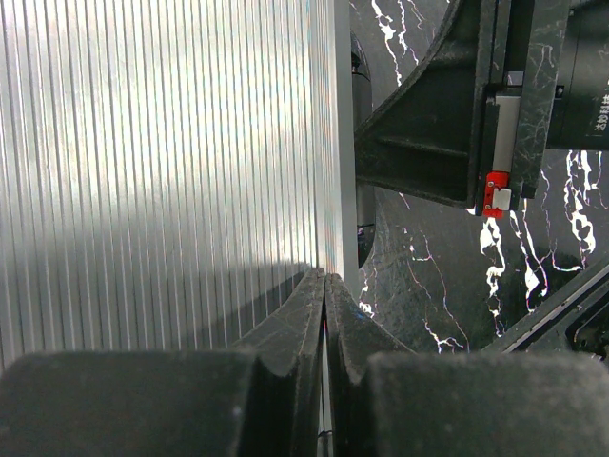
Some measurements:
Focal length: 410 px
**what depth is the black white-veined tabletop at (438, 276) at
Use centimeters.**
29.2 cm

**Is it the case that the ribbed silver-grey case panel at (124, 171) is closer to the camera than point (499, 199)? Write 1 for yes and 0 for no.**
1

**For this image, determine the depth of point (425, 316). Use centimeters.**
28.9 cm

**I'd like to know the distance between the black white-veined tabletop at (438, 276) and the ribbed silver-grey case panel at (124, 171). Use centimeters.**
23.0 cm

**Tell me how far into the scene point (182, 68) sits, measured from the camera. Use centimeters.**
13.1 cm

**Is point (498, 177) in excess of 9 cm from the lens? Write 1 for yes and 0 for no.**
1

